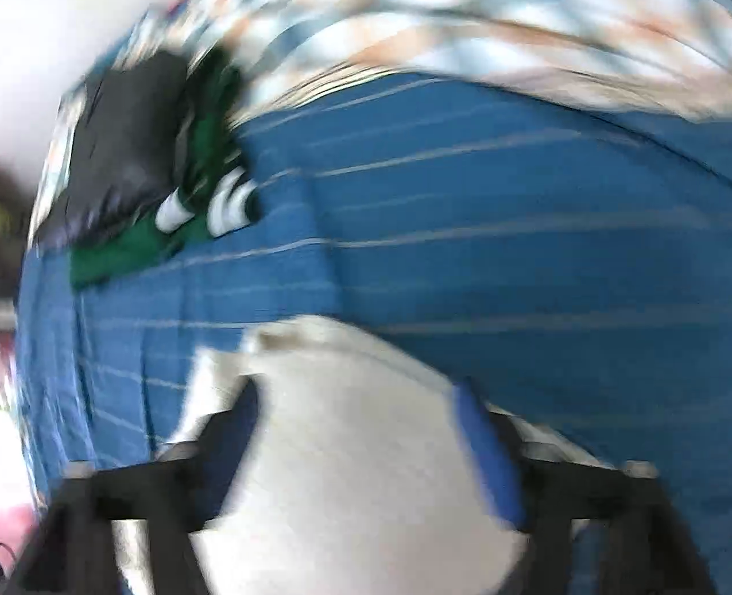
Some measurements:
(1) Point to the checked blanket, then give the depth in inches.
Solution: 476,3, 7 inches
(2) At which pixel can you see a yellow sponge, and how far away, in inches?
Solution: Yellow sponge not found
